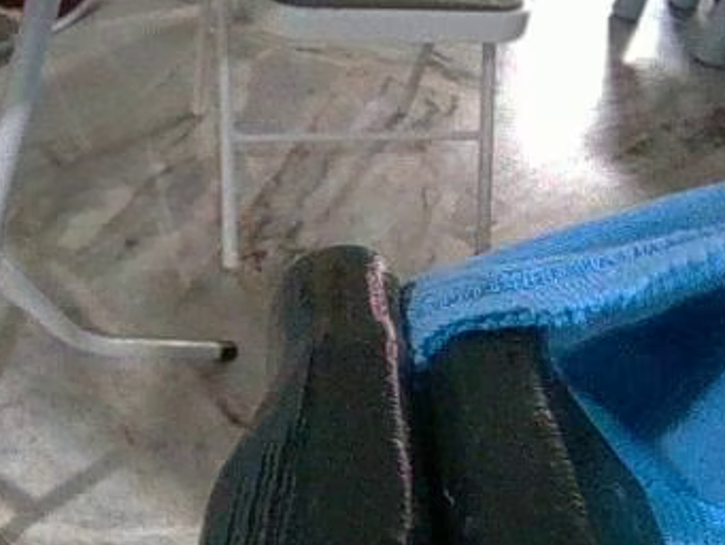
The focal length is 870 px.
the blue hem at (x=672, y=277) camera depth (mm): 82
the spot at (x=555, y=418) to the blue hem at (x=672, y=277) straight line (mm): 23
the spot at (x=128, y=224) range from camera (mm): 1323
